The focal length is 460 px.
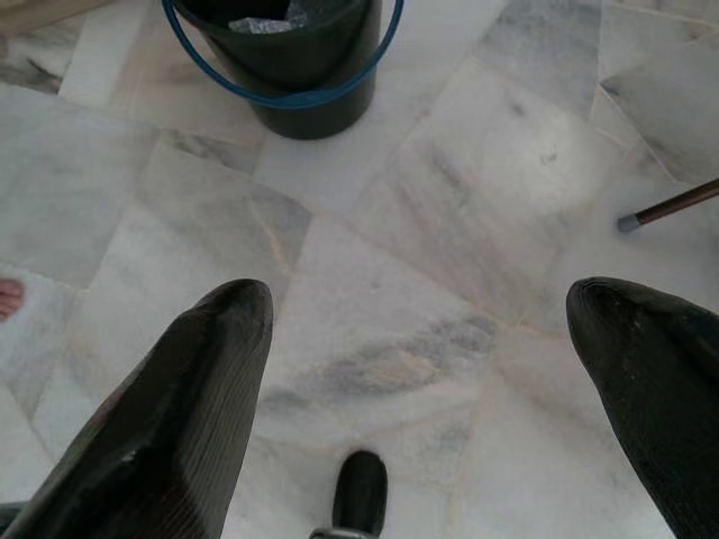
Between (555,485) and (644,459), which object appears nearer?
(644,459)

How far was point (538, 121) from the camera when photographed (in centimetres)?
76.7

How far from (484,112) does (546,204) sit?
19.1cm

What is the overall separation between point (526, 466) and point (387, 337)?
0.263 m

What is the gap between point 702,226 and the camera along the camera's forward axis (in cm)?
70.8

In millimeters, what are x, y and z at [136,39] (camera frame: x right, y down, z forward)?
(-434, -453, 879)

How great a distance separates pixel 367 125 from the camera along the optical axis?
78.7cm

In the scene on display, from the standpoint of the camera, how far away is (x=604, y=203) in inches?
28.63

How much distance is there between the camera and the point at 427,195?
748 millimetres

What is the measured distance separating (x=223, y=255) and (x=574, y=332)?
0.704 metres

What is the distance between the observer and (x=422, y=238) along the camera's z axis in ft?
2.397

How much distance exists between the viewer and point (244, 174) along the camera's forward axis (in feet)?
2.566

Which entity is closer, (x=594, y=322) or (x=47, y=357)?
(x=594, y=322)

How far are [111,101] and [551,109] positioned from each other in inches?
31.39

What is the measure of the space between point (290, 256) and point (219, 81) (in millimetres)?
276

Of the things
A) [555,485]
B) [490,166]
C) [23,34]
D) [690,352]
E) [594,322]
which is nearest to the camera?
[690,352]

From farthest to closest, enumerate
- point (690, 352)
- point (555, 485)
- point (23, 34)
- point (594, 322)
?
point (23, 34) > point (555, 485) > point (594, 322) > point (690, 352)

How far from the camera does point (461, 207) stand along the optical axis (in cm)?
74.0

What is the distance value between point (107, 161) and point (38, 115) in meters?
0.188

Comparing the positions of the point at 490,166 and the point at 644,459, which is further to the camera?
the point at 490,166

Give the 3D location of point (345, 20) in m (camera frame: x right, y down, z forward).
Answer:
(-0.017, -0.294, 0.528)

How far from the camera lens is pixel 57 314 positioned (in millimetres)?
747

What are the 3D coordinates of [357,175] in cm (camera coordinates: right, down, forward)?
(-0.3, -16.2, 76.5)
